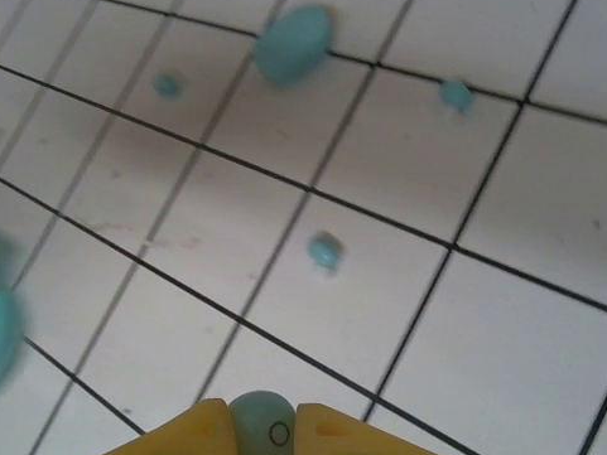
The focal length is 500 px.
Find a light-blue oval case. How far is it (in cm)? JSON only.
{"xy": [294, 44], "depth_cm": 35.0}
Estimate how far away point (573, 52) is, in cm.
29.8
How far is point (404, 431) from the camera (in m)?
0.278
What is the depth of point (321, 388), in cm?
30.2
